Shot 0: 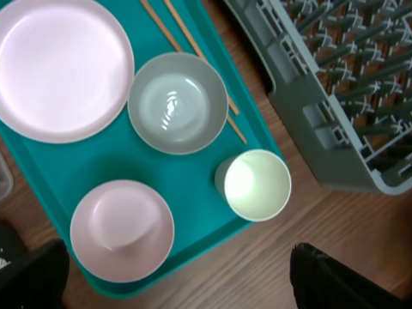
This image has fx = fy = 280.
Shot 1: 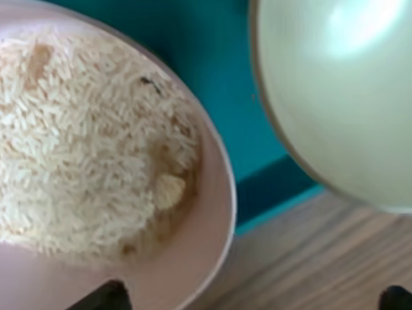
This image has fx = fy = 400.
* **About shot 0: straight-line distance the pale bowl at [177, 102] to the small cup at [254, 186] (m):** 0.146
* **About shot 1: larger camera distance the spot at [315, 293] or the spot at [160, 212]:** spot at [315, 293]
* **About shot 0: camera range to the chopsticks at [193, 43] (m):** 0.373
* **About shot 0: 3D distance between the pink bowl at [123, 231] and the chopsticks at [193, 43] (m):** 0.265
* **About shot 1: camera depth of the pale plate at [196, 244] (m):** 0.148
